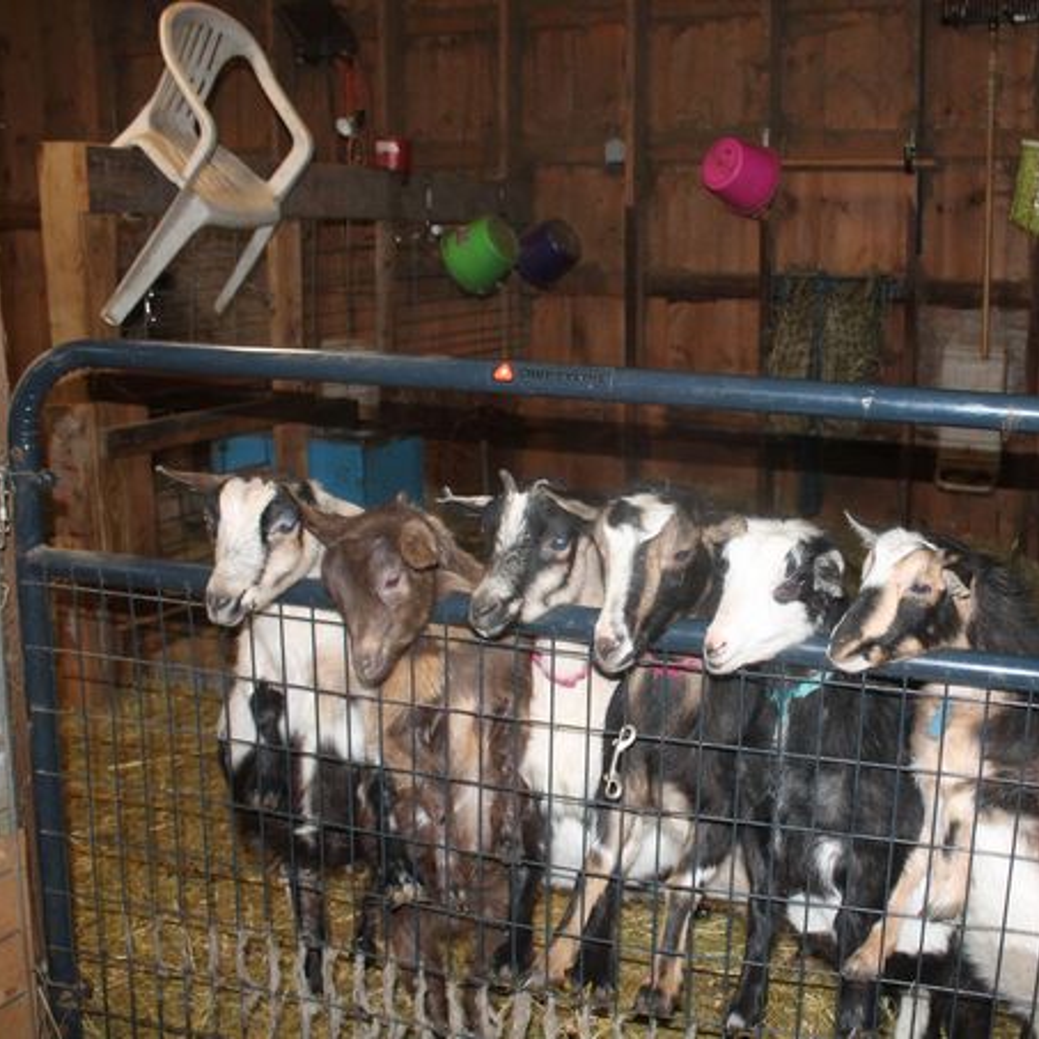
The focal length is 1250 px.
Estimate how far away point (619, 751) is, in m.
2.49
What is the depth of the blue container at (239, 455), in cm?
652.3
